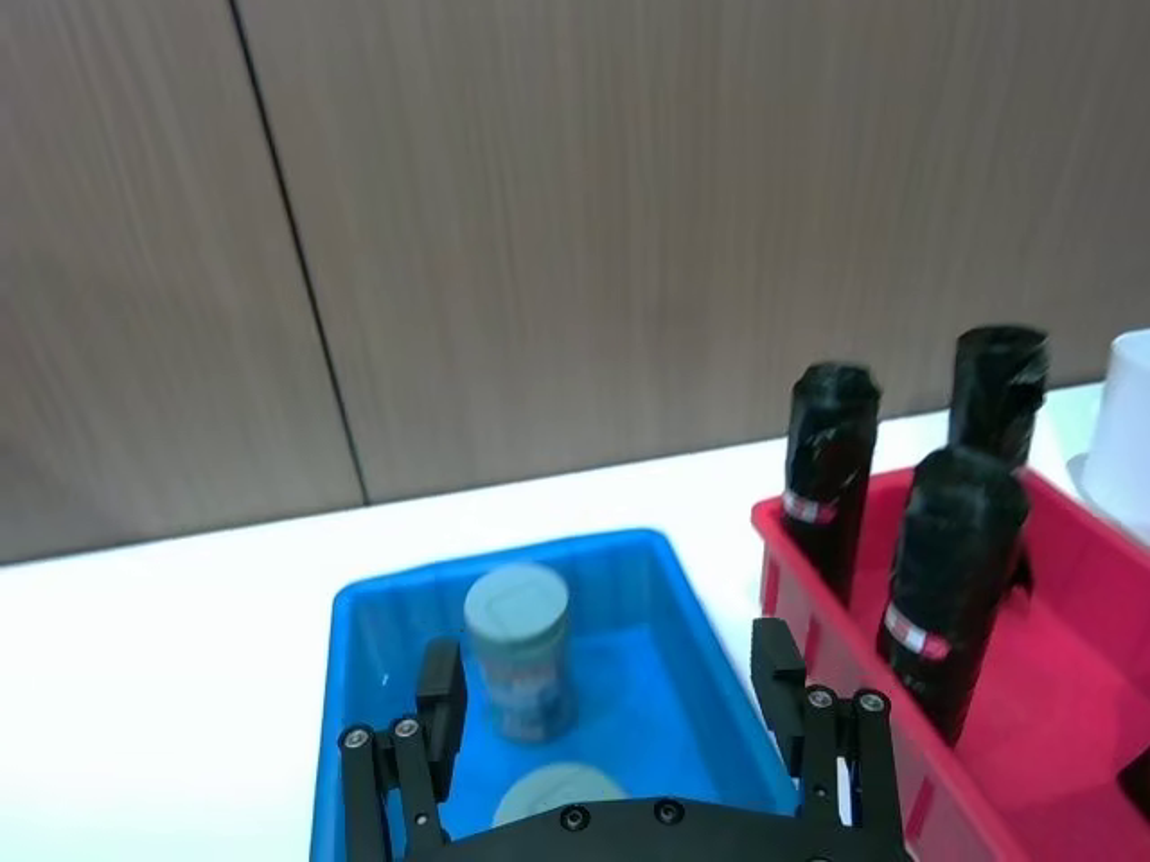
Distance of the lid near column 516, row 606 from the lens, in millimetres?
~319 millimetres
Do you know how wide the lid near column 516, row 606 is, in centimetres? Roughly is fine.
~5 centimetres
